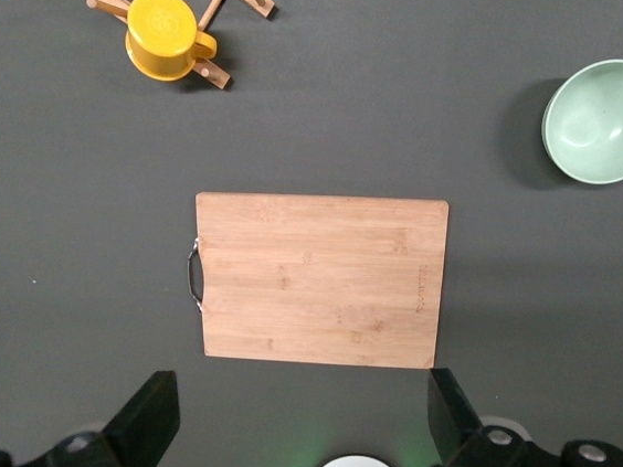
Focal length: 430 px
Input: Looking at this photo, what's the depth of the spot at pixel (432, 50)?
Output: Around 50.7 cm.
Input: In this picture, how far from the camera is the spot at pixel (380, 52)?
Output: 51.5 cm from the camera.
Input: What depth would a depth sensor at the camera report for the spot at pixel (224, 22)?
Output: About 52.8 cm from the camera.
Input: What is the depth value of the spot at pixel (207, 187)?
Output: Roughly 57.8 cm from the viewpoint.
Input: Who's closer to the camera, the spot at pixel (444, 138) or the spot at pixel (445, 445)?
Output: The spot at pixel (445, 445) is nearer.
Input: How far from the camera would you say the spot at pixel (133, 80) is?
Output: Roughly 55.6 cm from the viewpoint.
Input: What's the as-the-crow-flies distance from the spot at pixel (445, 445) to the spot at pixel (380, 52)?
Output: They're about 48.3 cm apart.
